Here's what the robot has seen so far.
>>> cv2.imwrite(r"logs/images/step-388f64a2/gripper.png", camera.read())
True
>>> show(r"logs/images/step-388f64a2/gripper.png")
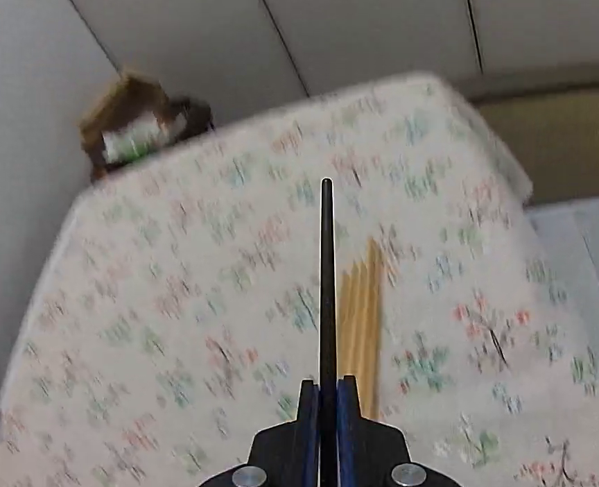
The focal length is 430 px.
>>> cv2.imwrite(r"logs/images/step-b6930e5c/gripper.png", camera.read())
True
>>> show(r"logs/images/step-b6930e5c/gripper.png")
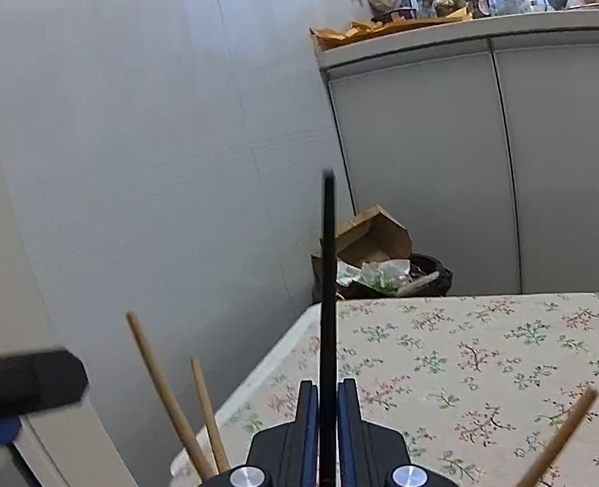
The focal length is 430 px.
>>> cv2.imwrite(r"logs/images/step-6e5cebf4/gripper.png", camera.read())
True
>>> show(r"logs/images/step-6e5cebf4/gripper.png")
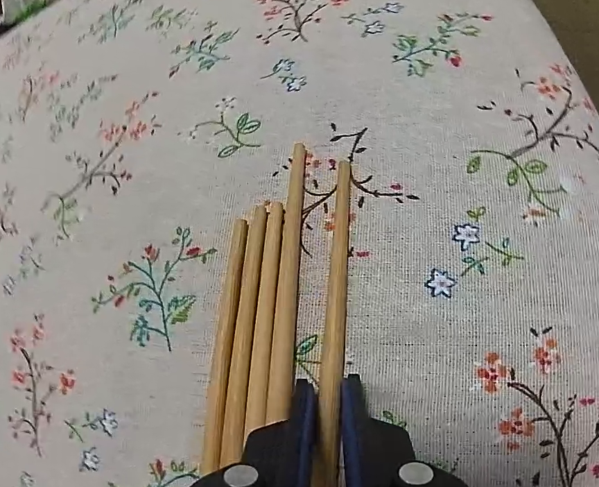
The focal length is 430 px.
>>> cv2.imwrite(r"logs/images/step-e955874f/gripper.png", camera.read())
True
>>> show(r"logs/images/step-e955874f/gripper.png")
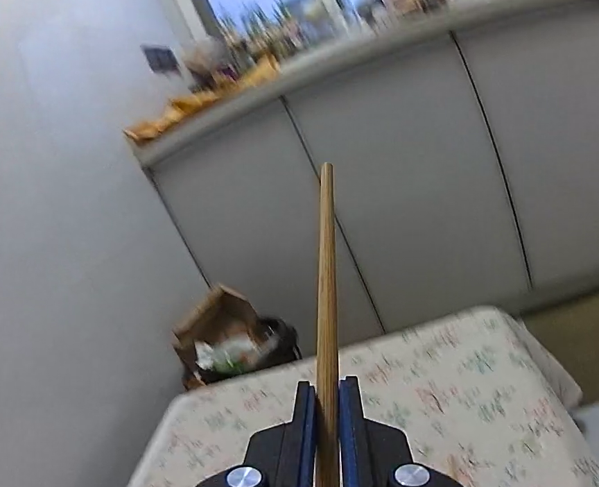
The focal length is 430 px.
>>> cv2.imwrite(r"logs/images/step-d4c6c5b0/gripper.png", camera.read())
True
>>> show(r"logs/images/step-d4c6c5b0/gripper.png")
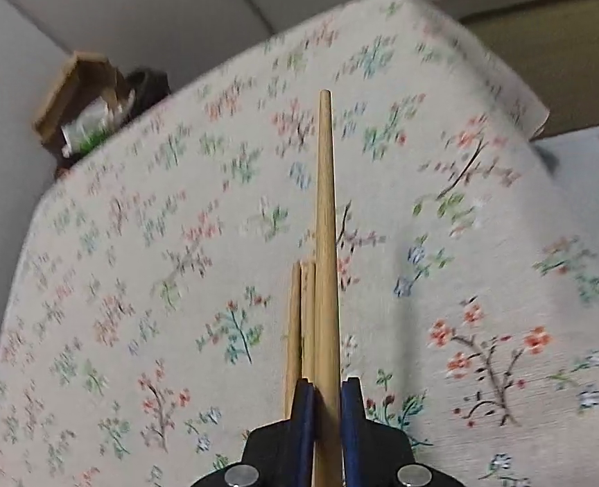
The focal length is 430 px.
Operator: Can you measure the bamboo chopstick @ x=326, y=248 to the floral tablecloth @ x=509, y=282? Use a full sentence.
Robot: From the bamboo chopstick @ x=326, y=248 to the floral tablecloth @ x=509, y=282 it is 91mm.
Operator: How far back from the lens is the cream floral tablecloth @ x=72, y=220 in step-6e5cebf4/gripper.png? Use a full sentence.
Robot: Along the camera's viewing axis, the cream floral tablecloth @ x=72, y=220 in step-6e5cebf4/gripper.png is 186mm out.
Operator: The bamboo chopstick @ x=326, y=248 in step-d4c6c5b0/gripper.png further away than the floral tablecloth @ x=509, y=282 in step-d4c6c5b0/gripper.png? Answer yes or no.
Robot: No.
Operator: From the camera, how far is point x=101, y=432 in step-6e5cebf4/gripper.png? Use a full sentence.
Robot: Along the camera's viewing axis, point x=101, y=432 in step-6e5cebf4/gripper.png is 138mm out.
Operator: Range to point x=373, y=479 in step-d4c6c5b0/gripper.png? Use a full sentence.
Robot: Point x=373, y=479 in step-d4c6c5b0/gripper.png has a depth from the camera of 77mm.
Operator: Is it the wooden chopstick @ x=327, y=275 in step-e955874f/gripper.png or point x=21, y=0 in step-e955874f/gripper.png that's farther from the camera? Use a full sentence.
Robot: Between the wooden chopstick @ x=327, y=275 in step-e955874f/gripper.png and point x=21, y=0 in step-e955874f/gripper.png, the object deeper in the scene is point x=21, y=0 in step-e955874f/gripper.png.
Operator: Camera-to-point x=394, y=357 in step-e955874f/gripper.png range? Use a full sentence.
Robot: Relative to the camera, point x=394, y=357 in step-e955874f/gripper.png sits at a depth of 578mm.
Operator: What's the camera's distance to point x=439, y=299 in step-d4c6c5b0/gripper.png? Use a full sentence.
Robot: The distance from the camera to point x=439, y=299 in step-d4c6c5b0/gripper.png is 194mm.
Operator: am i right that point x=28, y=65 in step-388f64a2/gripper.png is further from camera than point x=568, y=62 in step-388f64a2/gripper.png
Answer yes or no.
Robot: No.
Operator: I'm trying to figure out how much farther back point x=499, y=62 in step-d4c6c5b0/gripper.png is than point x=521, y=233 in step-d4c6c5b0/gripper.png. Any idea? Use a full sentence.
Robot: Subtracting the depth of point x=521, y=233 in step-d4c6c5b0/gripper.png from that of point x=499, y=62 in step-d4c6c5b0/gripper.png gives 245mm.
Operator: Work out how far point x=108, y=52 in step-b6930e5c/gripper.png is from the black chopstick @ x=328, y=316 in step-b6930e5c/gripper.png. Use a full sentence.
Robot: The vector from point x=108, y=52 in step-b6930e5c/gripper.png to the black chopstick @ x=328, y=316 in step-b6930e5c/gripper.png has a length of 528mm.
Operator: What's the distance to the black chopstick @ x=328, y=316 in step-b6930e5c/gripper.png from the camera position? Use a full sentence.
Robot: The range from the camera to the black chopstick @ x=328, y=316 in step-b6930e5c/gripper.png is 130mm.
